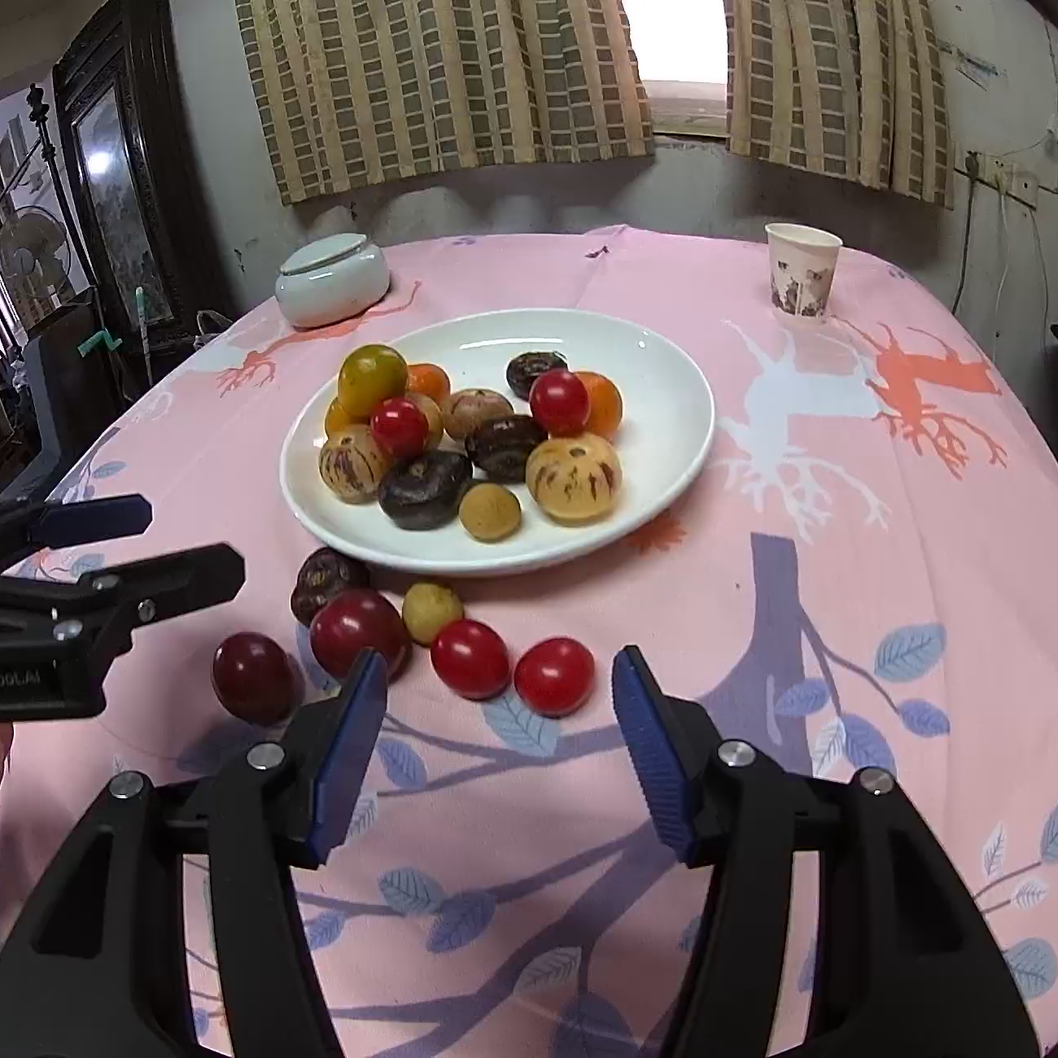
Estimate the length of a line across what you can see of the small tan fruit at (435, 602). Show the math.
True span ≈ 2.5 cm
Edges: (406, 627), (451, 590)
Span in pixels = √((451 − 406)² + (627 − 590)²) = 58 px
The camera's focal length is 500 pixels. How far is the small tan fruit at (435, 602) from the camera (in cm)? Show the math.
Depth = focal length × true span / span in pixels = 500 × 2.5 / 58 = 21.6 cm
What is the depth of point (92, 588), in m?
0.090
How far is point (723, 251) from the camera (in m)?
0.490
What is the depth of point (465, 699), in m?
0.196
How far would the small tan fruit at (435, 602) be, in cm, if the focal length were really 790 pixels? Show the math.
Depth = focal length × true span / span in pixels = 790 × 2.5 / 58 = 34.1 cm
